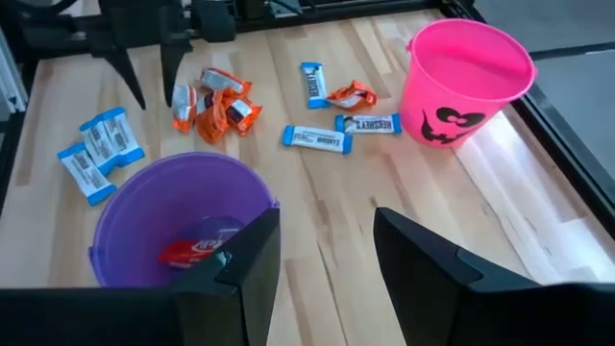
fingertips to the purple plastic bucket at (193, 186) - 9.6 in.
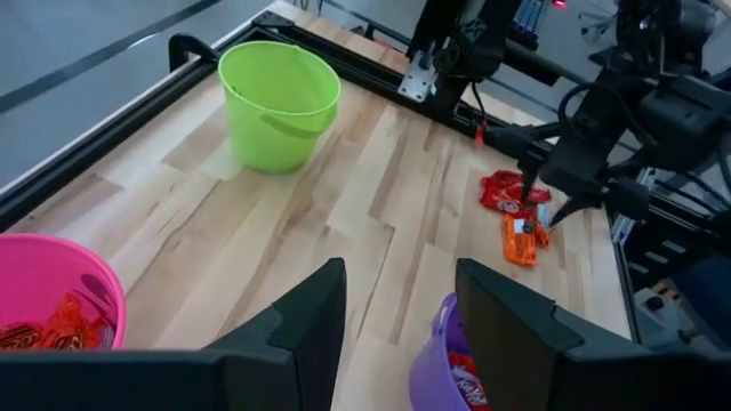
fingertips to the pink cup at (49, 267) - 11.4 in.
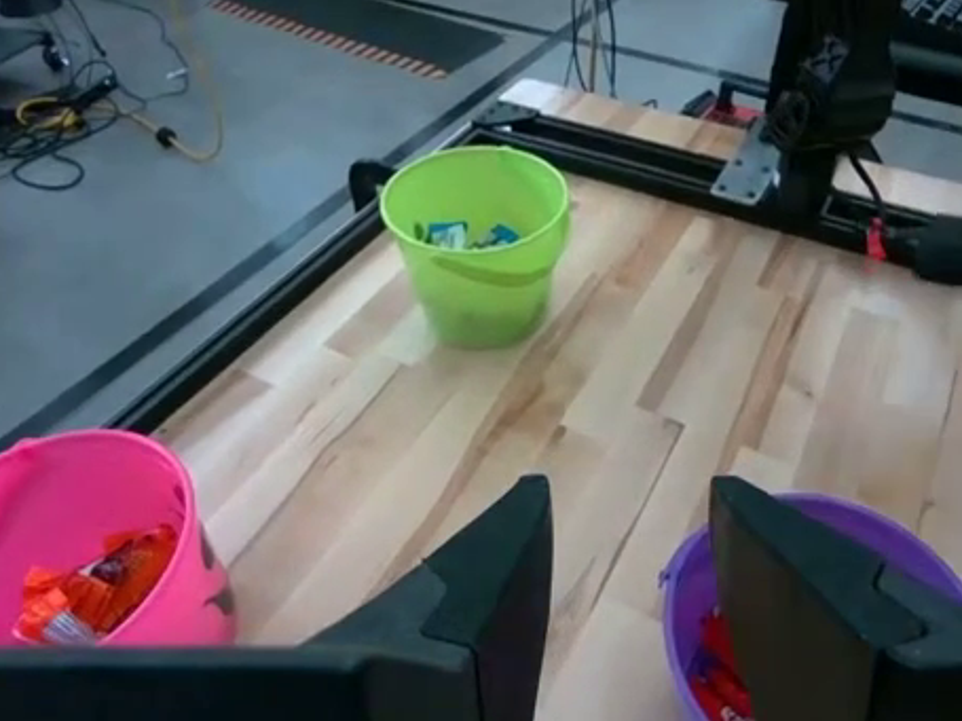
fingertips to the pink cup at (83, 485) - 15.7 in.
